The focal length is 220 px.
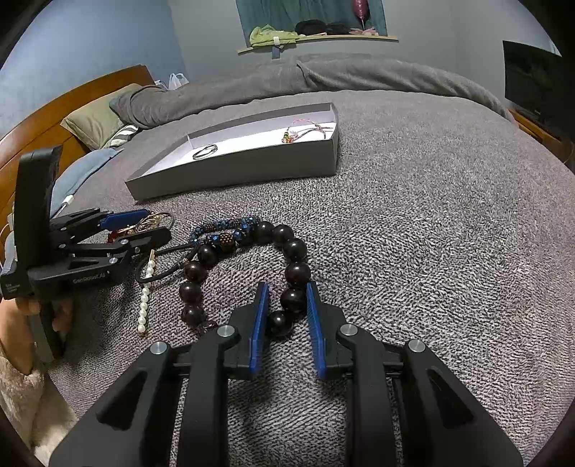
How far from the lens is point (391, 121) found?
0.303 meters

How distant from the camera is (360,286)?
0.384 feet

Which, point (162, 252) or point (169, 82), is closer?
point (162, 252)

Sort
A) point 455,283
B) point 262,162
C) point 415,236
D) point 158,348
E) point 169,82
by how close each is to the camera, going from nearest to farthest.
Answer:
point 158,348 → point 455,283 → point 415,236 → point 262,162 → point 169,82

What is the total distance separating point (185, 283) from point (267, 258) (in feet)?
0.178

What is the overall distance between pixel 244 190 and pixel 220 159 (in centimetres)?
4.1

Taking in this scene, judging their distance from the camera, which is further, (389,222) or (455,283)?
(389,222)

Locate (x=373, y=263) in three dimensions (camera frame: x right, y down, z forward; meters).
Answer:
(0.053, 0.016, 0.123)

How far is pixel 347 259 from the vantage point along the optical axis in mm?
128

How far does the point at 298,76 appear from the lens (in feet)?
2.033

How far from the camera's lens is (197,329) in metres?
0.115

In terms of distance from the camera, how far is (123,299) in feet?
0.464

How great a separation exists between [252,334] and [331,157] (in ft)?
0.530

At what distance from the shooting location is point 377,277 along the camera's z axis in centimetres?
11.8

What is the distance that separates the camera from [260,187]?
8.15 inches

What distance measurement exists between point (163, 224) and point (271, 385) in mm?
187

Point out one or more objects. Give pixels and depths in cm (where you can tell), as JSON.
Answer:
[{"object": "large dark bead bracelet", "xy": [296, 251]}, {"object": "grey blanket", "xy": [431, 234], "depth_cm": 12.6}, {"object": "wooden headboard", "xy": [54, 119]}]

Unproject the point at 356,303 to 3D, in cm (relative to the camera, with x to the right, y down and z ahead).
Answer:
(3.9, 3.7, 11.2)
